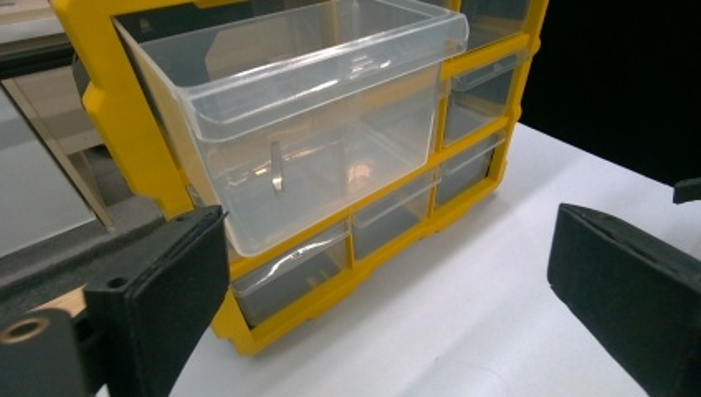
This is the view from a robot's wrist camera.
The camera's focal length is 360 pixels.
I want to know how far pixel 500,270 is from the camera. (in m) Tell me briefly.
Seen from the camera, pixel 500,270 lies at a depth of 0.404 m.
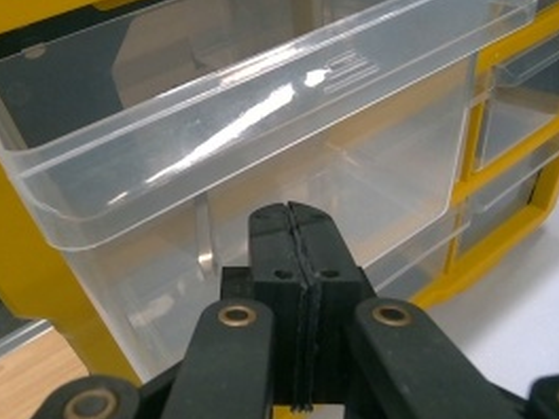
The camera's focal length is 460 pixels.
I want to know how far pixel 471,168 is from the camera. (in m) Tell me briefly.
Seen from the camera, pixel 471,168 lies at a depth of 0.318 m.
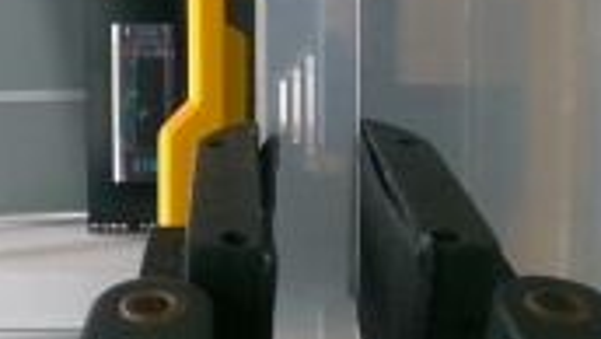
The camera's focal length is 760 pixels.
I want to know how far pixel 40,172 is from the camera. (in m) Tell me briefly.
Seen from the camera, pixel 40,172 lies at a depth of 1.997 m.
